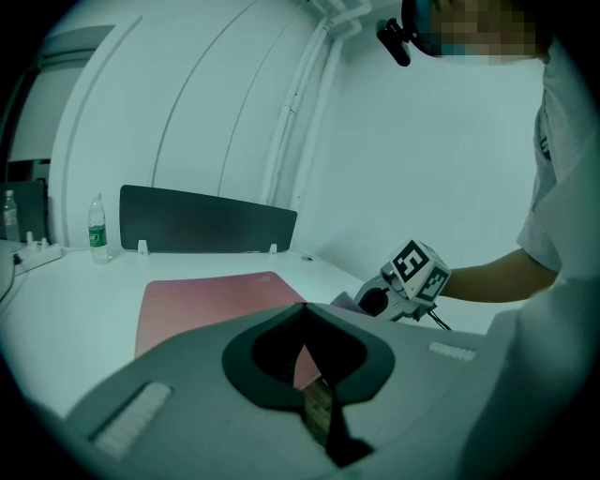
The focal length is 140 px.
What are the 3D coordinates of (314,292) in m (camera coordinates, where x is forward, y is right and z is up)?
(0.497, 0.047, -0.204)

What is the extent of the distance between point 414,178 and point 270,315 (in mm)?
817

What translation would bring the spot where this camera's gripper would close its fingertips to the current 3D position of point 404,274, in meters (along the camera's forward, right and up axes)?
(0.074, 0.148, -0.003)

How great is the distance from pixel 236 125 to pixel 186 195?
0.433 meters

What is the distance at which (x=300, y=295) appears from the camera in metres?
0.459

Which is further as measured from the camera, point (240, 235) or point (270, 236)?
point (270, 236)

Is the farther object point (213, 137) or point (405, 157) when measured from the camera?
point (405, 157)

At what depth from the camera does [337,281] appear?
2.075 ft

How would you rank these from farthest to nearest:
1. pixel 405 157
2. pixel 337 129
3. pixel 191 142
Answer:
pixel 337 129, pixel 405 157, pixel 191 142

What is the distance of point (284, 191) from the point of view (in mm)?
857

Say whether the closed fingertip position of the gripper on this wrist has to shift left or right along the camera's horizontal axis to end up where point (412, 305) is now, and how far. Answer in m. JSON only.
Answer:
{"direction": "right", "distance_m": 0.160}

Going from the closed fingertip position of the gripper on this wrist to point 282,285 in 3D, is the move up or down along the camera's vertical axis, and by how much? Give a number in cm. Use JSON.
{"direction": "down", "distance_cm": 12.2}

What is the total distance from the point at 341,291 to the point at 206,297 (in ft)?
1.584

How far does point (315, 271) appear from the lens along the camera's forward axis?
0.692m

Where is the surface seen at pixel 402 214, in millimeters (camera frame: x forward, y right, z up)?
(603, 494, 114)

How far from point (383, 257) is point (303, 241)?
1.722 ft

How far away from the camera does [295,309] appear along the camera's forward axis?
0.095 meters

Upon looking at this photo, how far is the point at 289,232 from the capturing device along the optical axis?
0.814m

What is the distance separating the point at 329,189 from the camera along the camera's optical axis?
858mm

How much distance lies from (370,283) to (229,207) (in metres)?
0.581

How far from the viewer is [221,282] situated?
0.412 metres

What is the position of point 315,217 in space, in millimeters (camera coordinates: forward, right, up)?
(937, 92, 131)

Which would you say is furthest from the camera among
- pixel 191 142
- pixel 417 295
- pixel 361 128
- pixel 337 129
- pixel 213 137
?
pixel 337 129

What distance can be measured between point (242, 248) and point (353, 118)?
103.0cm

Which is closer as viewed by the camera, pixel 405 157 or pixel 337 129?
pixel 405 157

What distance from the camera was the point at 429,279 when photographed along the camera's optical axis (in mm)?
148

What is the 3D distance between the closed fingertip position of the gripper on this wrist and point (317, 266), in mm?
660
